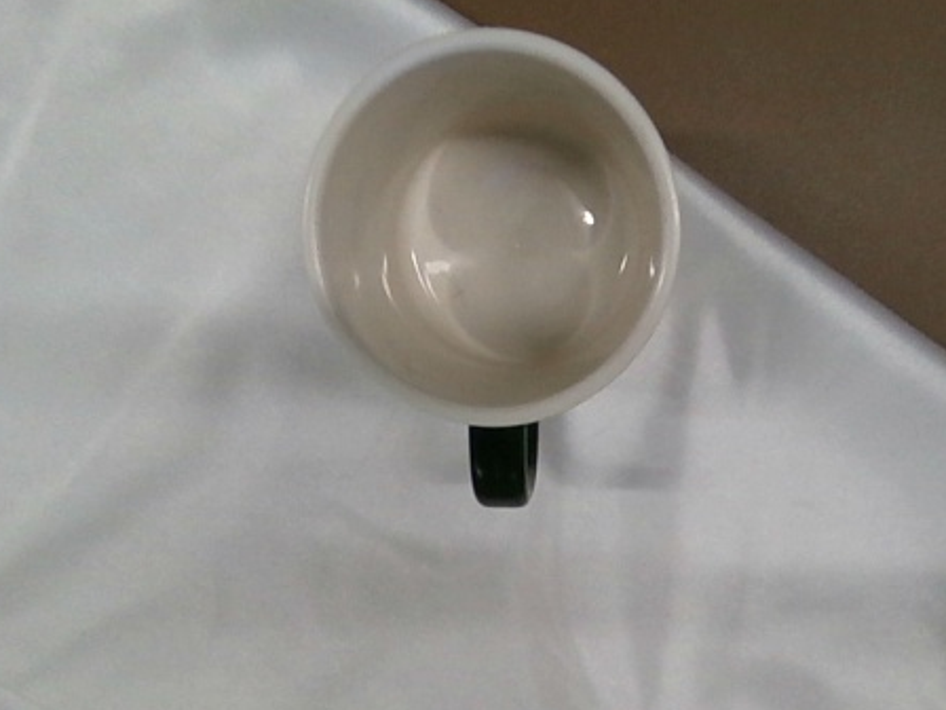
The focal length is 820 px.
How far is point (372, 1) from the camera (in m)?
0.268
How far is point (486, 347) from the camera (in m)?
0.290
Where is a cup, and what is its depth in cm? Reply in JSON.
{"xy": [495, 218], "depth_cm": 28.2}
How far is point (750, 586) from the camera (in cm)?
30.6
